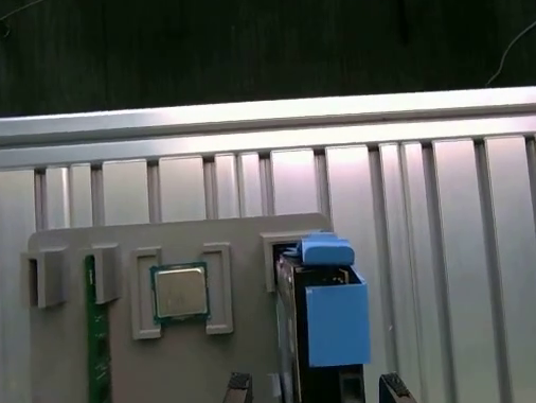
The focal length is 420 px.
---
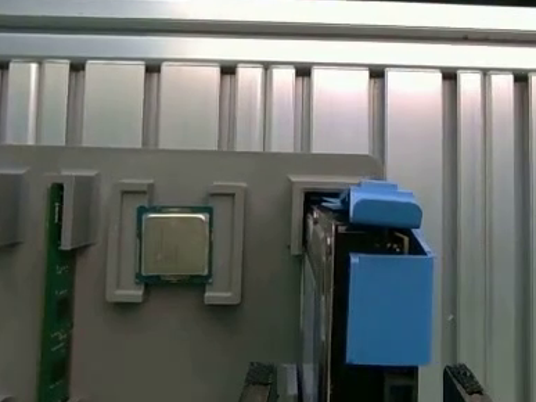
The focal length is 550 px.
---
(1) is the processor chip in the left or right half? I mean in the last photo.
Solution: left
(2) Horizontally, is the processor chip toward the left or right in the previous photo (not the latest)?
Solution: left
